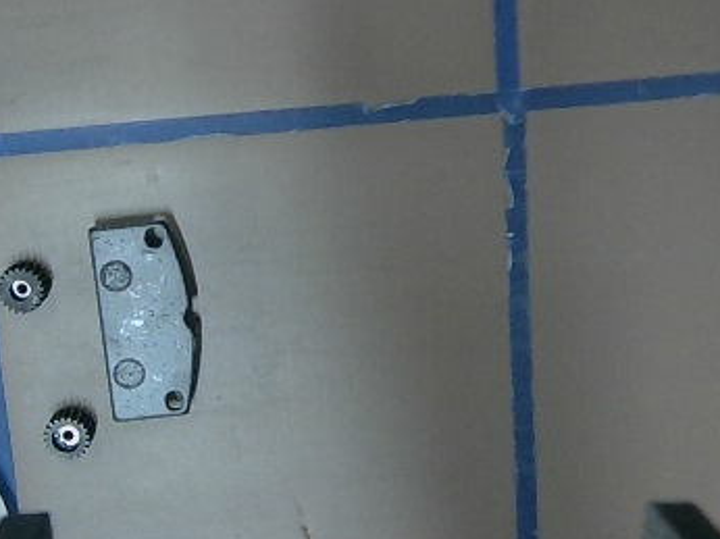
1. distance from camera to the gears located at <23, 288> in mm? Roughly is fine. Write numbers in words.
four hundred sixteen millimetres
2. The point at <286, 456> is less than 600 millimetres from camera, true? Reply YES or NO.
YES
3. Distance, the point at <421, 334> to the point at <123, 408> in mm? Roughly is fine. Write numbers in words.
one hundred thirty-seven millimetres
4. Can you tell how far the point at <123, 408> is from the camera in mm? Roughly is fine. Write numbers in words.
four hundred thirty millimetres
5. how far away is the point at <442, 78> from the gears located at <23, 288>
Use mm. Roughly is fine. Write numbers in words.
two hundred four millimetres
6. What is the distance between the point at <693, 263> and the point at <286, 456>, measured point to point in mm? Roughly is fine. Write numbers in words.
two hundred two millimetres
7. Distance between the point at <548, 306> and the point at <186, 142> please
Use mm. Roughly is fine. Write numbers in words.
one hundred seventy-seven millimetres
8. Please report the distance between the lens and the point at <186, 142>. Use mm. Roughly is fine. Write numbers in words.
four hundred eleven millimetres
